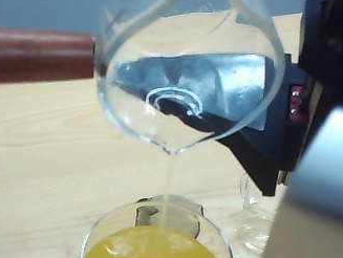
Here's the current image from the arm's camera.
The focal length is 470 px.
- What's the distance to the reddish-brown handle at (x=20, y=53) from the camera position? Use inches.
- 6 in
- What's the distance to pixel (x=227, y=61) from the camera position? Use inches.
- 6 in
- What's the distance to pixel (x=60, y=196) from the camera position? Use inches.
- 19 in
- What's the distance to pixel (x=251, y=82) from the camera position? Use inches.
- 6 in
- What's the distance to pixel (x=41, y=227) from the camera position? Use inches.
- 18 in
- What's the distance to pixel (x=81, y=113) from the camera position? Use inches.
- 23 in
